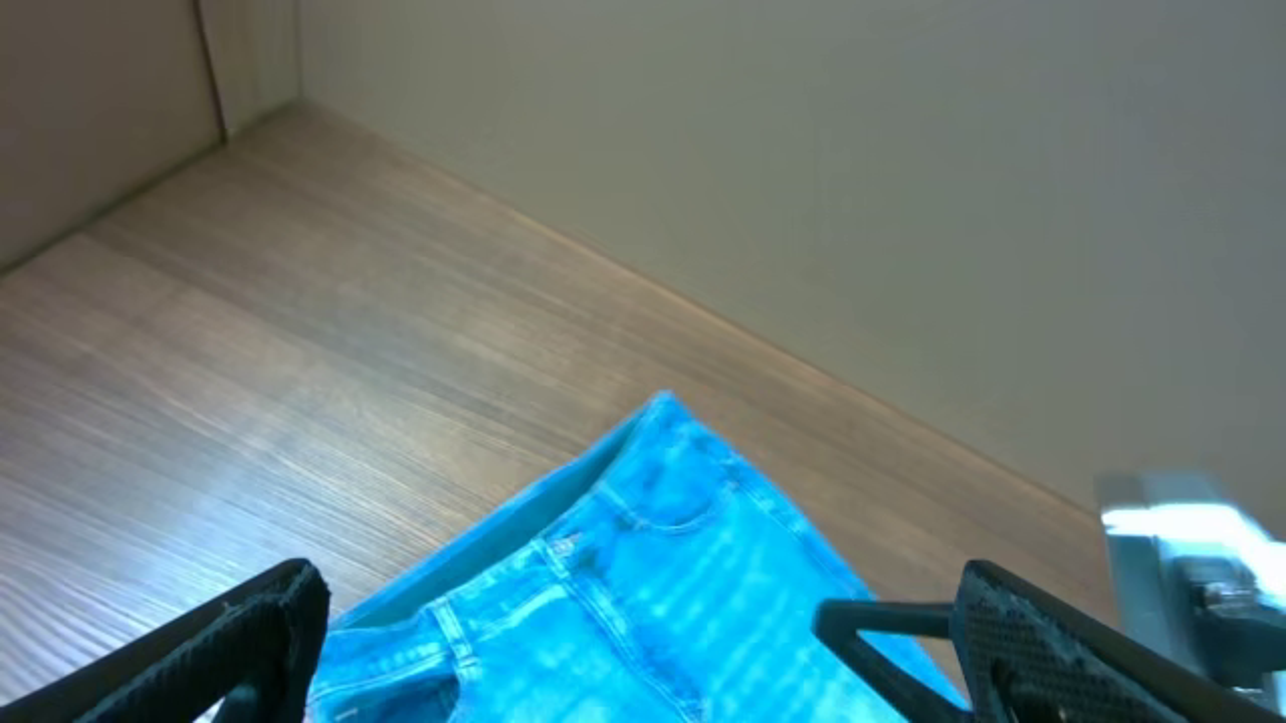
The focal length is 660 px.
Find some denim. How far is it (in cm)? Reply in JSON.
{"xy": [613, 605], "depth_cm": 50.7}
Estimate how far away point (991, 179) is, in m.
0.507
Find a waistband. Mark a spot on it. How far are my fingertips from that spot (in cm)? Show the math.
Where the fingertips would meet: pixel (637, 593), depth: about 9.5 cm
Waistband: pixel (654, 474), depth: about 58.4 cm
Ahead = object depth - fingertip depth = 58.4 - 9.5 = 48.9 cm
Right of the fingertips: about 1.0 cm
Down from the fingertips: about 6.6 cm
Total distance = sqrt(ahead^2 + right^2 + down^2) = sqrt(48.9^2 + 1.0^2 + 6.6^2) = 49.4 cm
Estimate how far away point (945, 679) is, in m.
0.549
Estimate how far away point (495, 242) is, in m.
0.692
